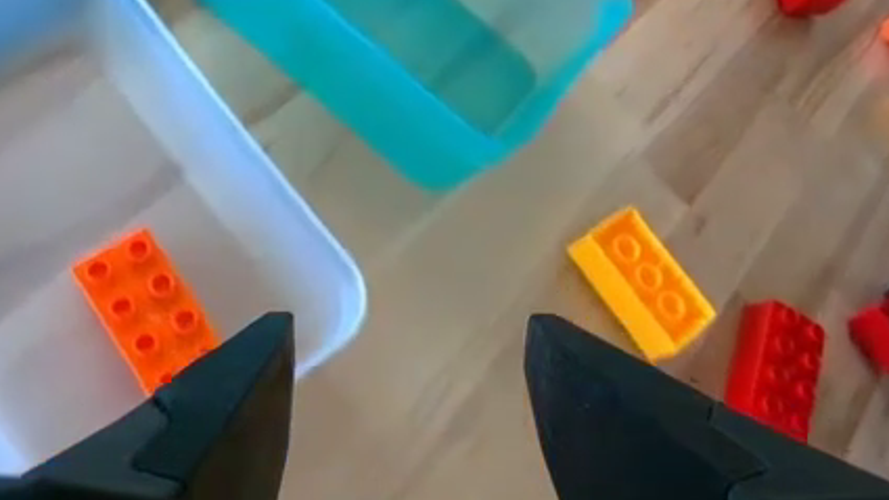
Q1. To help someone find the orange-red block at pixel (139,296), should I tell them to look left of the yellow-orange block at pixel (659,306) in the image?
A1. yes

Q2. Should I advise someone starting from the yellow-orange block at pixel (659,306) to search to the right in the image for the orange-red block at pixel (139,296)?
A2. no

